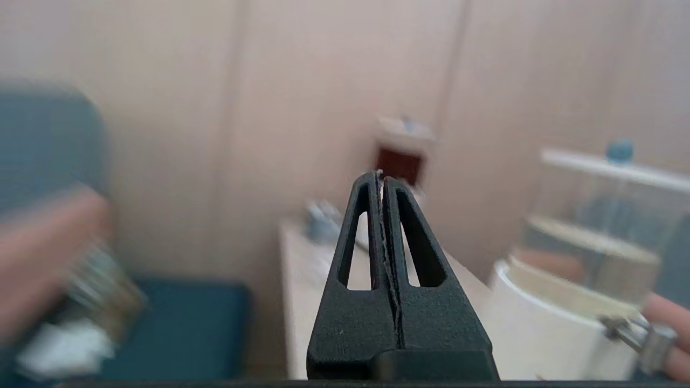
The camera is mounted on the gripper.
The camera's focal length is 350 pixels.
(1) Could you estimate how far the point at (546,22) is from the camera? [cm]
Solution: 142.4 centimeters
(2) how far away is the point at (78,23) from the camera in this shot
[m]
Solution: 1.078 meters
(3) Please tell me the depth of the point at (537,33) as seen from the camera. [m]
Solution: 1.429 meters
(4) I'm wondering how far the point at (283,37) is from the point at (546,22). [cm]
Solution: 106.0 centimeters
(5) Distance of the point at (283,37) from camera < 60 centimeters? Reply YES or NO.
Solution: NO
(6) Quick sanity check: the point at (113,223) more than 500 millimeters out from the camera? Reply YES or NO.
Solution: YES
